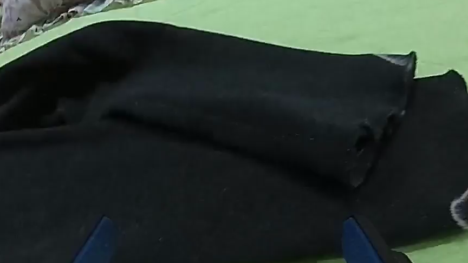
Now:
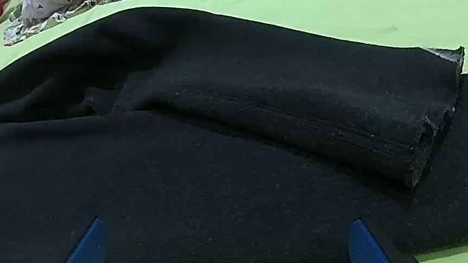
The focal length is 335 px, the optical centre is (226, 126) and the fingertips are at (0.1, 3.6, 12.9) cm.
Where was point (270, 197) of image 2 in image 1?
[217, 199]
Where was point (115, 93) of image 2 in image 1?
[84, 103]
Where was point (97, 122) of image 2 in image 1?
[67, 131]
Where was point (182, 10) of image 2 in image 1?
[150, 23]
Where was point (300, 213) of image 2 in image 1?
[244, 214]
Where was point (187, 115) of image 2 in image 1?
[146, 124]
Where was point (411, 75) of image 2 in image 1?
[360, 81]
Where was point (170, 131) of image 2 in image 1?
[131, 139]
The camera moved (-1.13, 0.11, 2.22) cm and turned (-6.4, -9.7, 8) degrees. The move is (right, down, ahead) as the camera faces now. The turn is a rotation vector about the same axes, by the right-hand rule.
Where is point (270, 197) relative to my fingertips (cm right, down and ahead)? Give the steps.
Match in image 1: (217, 199)
Lens distortion: too large to triangulate
Estimated depth: about 15.6 cm
Right of the camera = (x - centre x) * depth / focal length = (270 - 226) * 15.6 / 335 = 2.0 cm
Down from the camera = (y - centre y) * depth / focal length = (197 - 126) * 15.6 / 335 = 3.3 cm
Offset = (right, down, depth) - fingertips = (2.0, 3.3, 15.6) - (0.1, 3.6, 12.9) = (1.9, -0.3, 2.7) cm
If I closed now, would that point be between the fingertips? no
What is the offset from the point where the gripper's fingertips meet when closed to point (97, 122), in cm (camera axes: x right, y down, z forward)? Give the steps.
Match in image 1: (67, 131)
Lens distortion: too large to triangulate
Estimated depth: about 25.4 cm
Right of the camera: about -10.4 cm
Down from the camera: about -0.4 cm
Offset = (right, down, depth) - fingertips = (-10.4, -0.4, 25.4) - (0.1, 3.6, 12.9) = (-10.5, -4.0, 12.5) cm
If I closed now, would that point be between the fingertips? no
